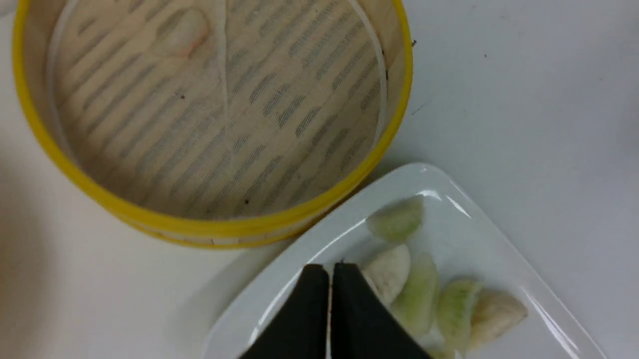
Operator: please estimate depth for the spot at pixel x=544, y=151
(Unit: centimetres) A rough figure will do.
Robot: 39 cm
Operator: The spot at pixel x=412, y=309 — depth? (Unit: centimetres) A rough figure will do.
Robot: 31 cm
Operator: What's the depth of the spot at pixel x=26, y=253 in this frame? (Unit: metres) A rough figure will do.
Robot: 0.29 m
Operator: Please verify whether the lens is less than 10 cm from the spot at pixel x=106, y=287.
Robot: no
